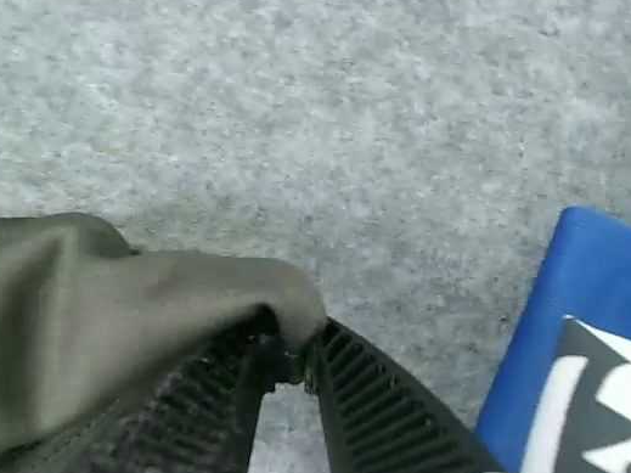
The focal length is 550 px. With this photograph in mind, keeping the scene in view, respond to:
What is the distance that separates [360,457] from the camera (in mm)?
91

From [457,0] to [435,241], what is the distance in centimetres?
7.0

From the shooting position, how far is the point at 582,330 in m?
0.118

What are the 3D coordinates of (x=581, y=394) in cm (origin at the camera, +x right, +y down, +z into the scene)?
(5.3, 3.2, 11.0)

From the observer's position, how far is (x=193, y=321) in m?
0.124

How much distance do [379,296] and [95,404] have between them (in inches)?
3.02

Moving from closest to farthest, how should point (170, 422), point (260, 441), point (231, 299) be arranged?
point (170, 422), point (231, 299), point (260, 441)

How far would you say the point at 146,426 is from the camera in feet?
0.297

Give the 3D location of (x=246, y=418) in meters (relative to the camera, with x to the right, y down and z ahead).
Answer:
(-0.013, 0.034, 0.104)

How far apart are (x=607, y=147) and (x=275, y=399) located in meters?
0.116

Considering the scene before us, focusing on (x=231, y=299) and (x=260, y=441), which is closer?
(x=231, y=299)

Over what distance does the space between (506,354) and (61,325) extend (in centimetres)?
11.2

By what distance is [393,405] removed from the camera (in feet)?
0.329

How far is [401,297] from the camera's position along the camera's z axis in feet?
0.499

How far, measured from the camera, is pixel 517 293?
15.2cm

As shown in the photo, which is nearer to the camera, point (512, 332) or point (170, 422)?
point (170, 422)

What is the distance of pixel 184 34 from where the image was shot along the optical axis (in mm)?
161

